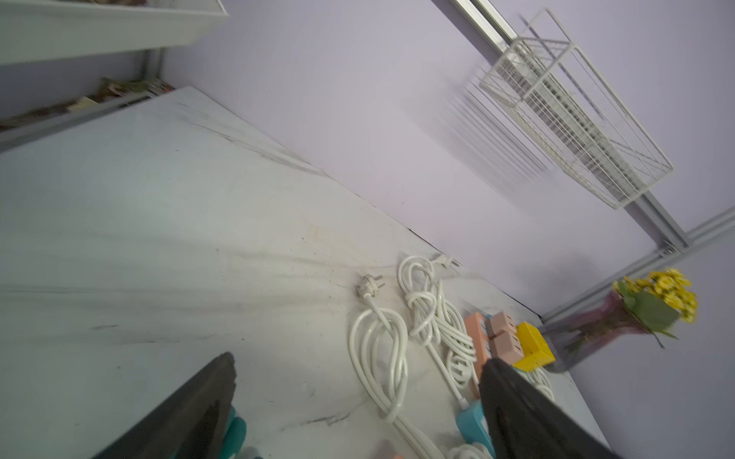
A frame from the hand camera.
The point at [465, 184] lies at roughly 59.1 centimetres from the camera.
Comparing the point at [443, 69] and the point at [557, 258], the smaller distance from the camera belongs to the point at [443, 69].
Ranking the point at [200, 379] and the point at [427, 243] by depth, the farther comes out as the point at [427, 243].
Between the point at [657, 32] and the point at [595, 260], the one closer to the camera is the point at [657, 32].
As the crow flies, the point at [200, 379] to the point at [443, 69] is 53.3 centimetres.
